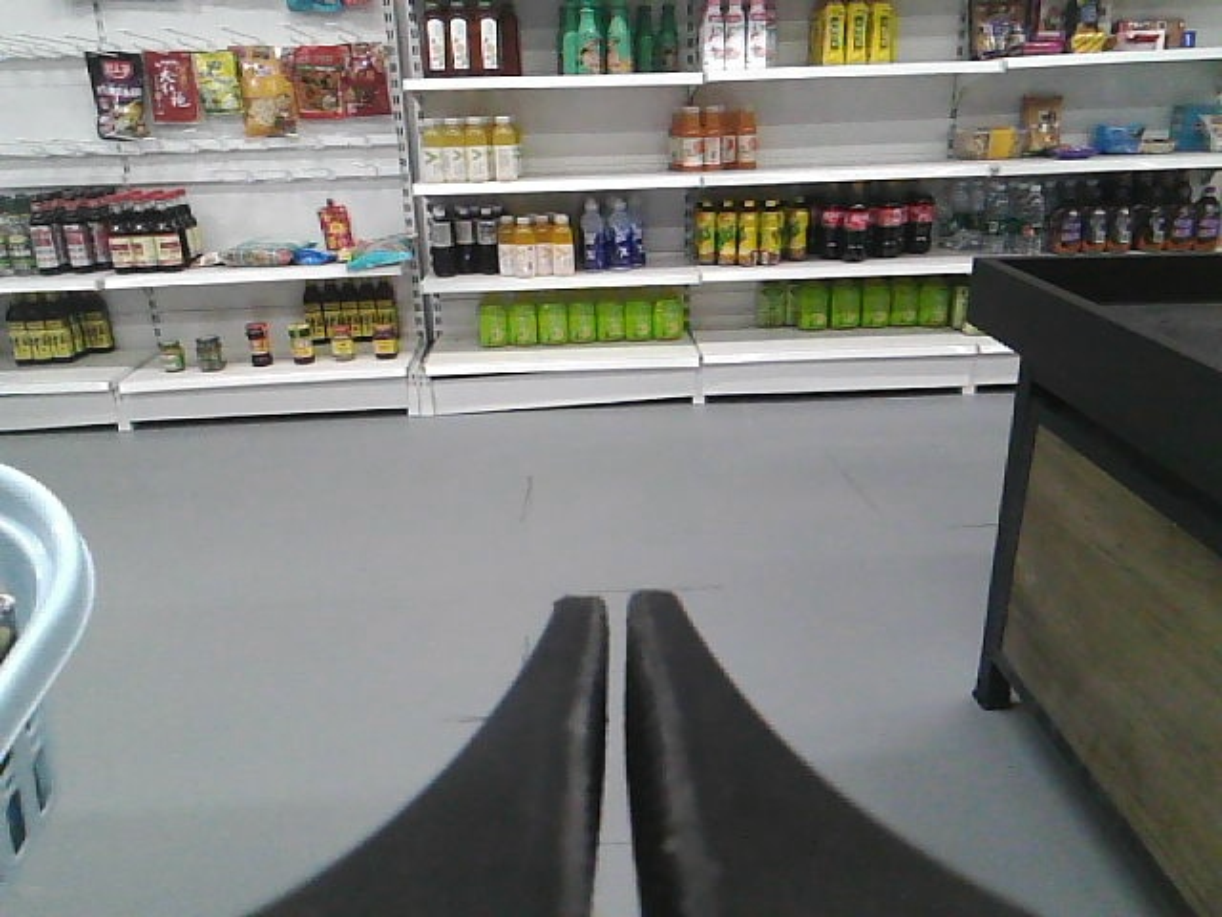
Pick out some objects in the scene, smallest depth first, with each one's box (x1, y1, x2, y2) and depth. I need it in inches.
small can: [244, 321, 273, 367]; 119.2 in
small can: [286, 323, 315, 365]; 119.4 in
small can: [197, 334, 225, 373]; 119.7 in

